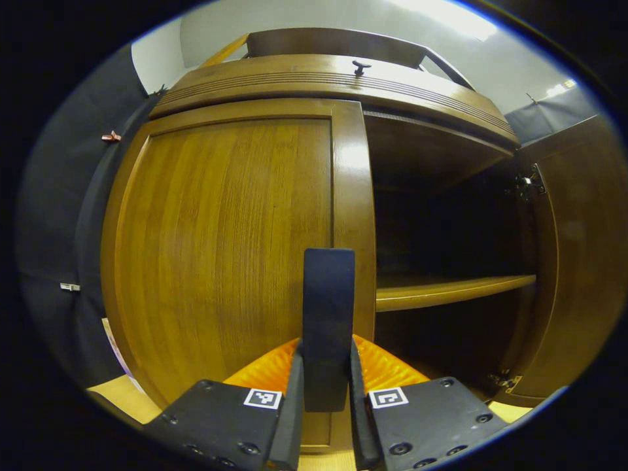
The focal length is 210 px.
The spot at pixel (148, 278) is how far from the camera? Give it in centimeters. Approx. 15.0 centimetres.
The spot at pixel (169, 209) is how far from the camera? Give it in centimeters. Approx. 16.1 centimetres.
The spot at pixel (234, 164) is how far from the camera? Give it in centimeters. Approx. 17.0 centimetres.
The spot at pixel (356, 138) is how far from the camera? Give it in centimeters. Approx. 17.5 centimetres.
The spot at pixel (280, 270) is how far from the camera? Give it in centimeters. Approx. 16.0 centimetres.
